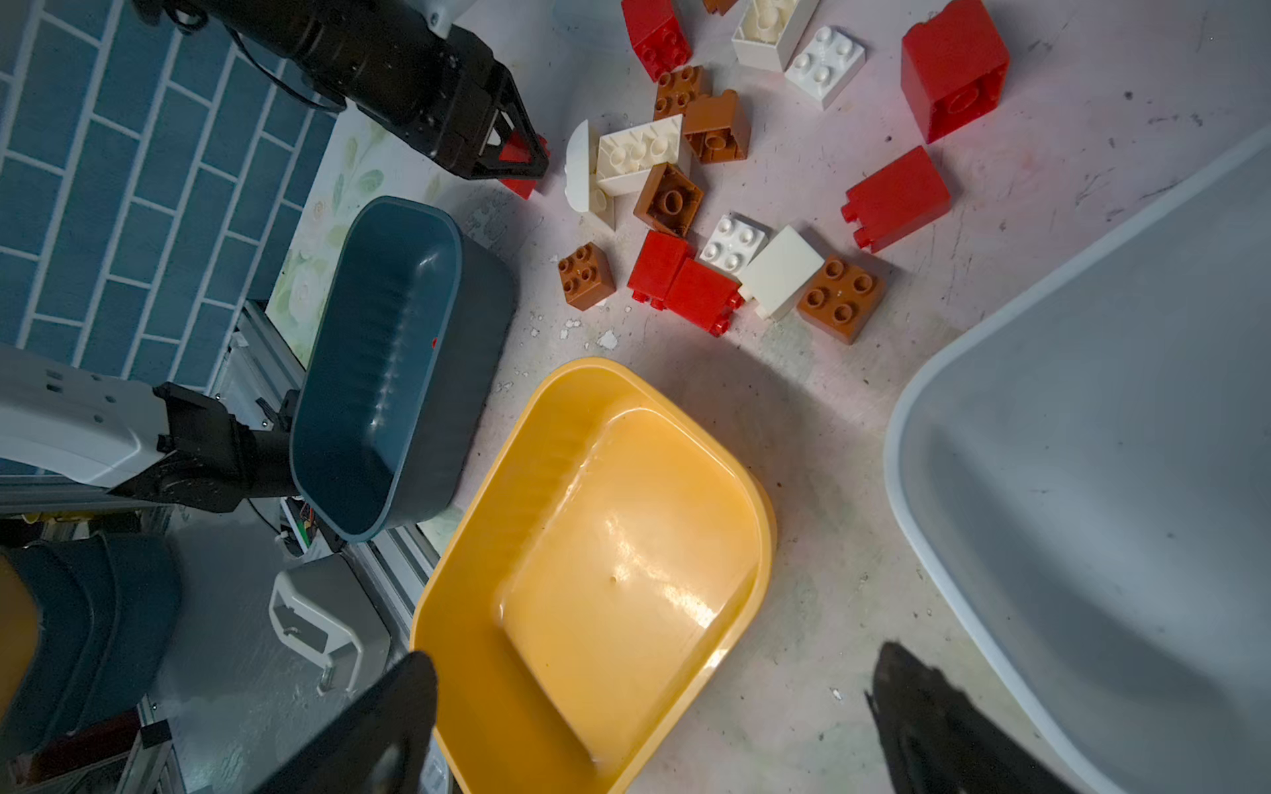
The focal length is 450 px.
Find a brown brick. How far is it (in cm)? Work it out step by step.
Pixel: (841, 299)
Endpoints: (811, 281), (870, 315)
Size in pixels = sqrt((870 - 811)^2 + (315 - 281)^2) = 68 px
Physical size: about 3.4 cm
Depth = focal length * physical size / size in pixels = 450 * 3.4 / 68 = 22.5 cm
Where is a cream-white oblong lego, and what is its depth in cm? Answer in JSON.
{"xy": [827, 64], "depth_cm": 25.8}
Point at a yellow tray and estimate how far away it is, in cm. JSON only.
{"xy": [593, 597], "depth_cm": 30.4}
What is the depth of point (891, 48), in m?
0.251
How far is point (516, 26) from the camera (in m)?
0.405
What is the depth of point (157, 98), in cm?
47.9
